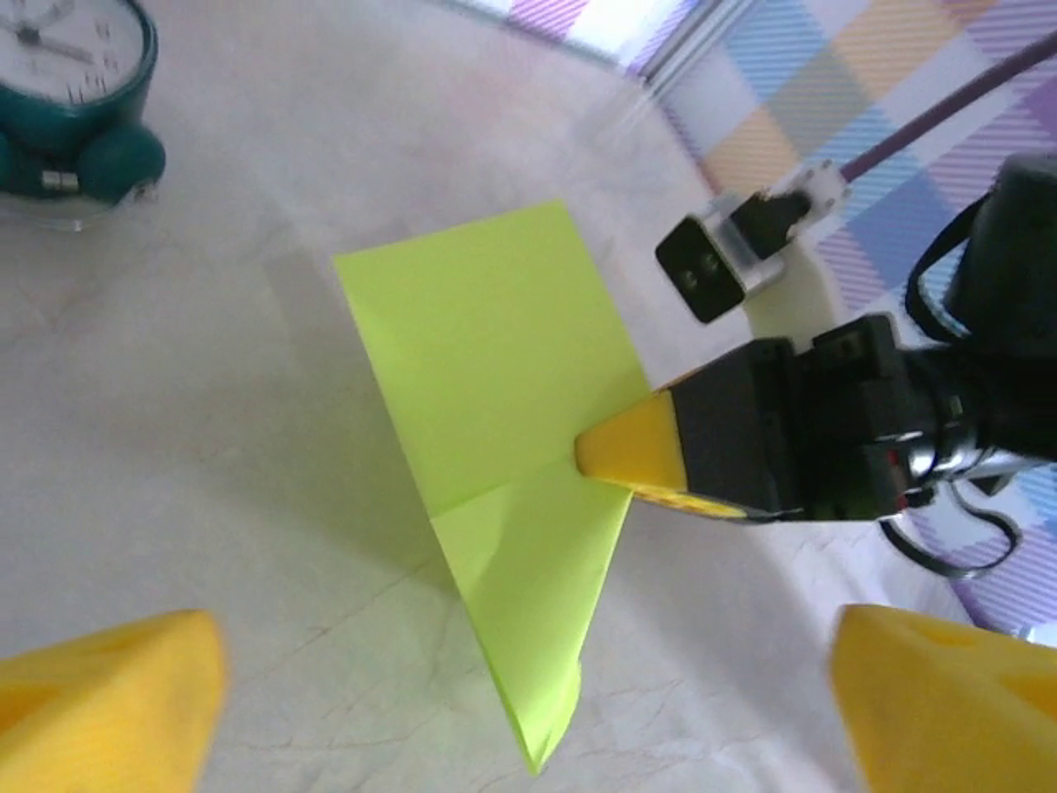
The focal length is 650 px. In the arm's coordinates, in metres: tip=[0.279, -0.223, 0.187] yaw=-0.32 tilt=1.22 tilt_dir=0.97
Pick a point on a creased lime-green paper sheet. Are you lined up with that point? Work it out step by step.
Creased lime-green paper sheet: pixel (501, 351)
Where the gripper would land if it went straight down: (200, 786)
Error right in the picture ≈ 0.042 m
Error up in the picture ≈ 0.131 m
Picture right, in the arm's axes = (cos(yaw), sin(yaw)) = (cos(-0.32), sin(-0.32)) = (0.949, -0.315)
Picture up, in the arm's axes = (-sin(yaw), cos(yaw)) = (0.315, 0.949)
Move = error right · picture right + error up · picture up = 0.042 · (0.949, -0.315) + 0.131 · (0.315, 0.949) = (0.081, 0.111) m
Goal = tip + move = (0.279, -0.223) + (0.081, 0.111) = (0.360, -0.112) m
Length of the move = √(0.081² + 0.111²) = 0.137 m
Lined up (within 0.02 m)? 0.137 ≥ 0.02, so no
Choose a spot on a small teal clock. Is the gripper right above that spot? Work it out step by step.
Small teal clock: pixel (78, 58)
Where the gripper would land if it went straight down: (200, 786)
Error right in the picture ≈ -0.125 m
Error up in the picture ≈ 0.221 m
Picture right, in the arm's axes = (cos(yaw), sin(yaw)) = (cos(-0.32), sin(-0.32)) = (0.949, -0.315)
Picture up, in the arm's axes = (-sin(yaw), cos(yaw)) = (0.315, 0.949)
Move = error right · picture right + error up · picture up = -0.125 · (0.949, -0.315) + 0.221 · (0.315, 0.949) = (-0.049, 0.249) m
Goal = tip + move = (0.279, -0.223) + (-0.049, 0.249) = (0.230, 0.026) m
Length of the move = √((-0.049)² + 0.249²) = 0.254 m
Lined up (within 0.02 m)? 0.254 ≥ 0.02, so no
